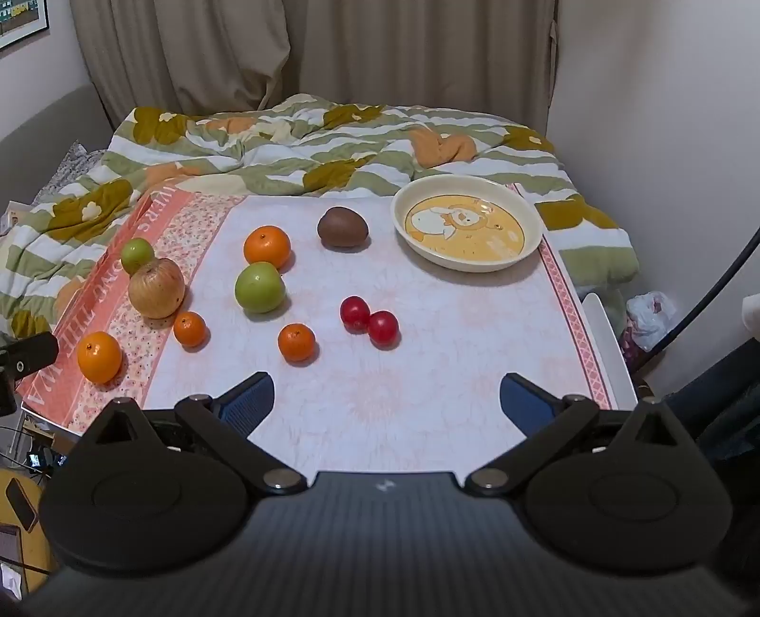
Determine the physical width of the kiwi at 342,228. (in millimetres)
65 mm
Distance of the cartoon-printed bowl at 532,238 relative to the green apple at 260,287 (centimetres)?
34.0 cm
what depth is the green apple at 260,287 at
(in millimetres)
350 mm
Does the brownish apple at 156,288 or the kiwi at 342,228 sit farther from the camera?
the kiwi
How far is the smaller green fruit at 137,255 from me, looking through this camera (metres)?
0.397 m
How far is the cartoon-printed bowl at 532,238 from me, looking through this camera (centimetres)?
43.5 cm
